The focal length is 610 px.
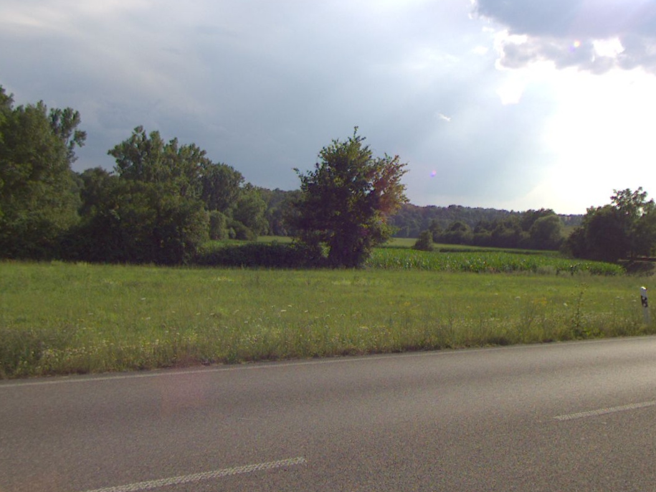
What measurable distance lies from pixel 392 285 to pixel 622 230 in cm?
6078

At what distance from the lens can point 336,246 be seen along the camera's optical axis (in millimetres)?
42383

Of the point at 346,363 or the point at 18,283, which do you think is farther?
the point at 18,283

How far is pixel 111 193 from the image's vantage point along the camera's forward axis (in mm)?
37351

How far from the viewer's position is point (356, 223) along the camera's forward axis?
4310 cm

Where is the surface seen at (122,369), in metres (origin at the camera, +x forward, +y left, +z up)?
(7.66, 2.60, -1.49)

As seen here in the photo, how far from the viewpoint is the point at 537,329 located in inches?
495

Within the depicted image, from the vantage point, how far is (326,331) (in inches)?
420

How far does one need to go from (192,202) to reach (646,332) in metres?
30.3

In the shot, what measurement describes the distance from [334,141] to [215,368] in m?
37.9

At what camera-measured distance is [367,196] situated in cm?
4142

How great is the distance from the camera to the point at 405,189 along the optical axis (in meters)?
42.3

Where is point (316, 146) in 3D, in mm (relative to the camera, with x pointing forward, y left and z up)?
(44117, 883, 6823)

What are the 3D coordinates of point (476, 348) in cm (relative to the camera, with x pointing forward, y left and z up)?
(1024, -248, -165)

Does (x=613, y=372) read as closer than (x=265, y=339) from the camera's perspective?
Yes

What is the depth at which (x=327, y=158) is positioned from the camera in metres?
42.4

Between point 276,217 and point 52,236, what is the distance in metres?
15.6

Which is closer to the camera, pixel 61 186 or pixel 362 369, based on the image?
pixel 362 369

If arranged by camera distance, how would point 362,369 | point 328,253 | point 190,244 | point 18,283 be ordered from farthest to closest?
point 328,253, point 190,244, point 18,283, point 362,369

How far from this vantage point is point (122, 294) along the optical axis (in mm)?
14699

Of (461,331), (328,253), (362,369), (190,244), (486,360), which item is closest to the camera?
(362,369)

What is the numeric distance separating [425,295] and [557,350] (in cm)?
809

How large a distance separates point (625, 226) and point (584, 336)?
225 ft
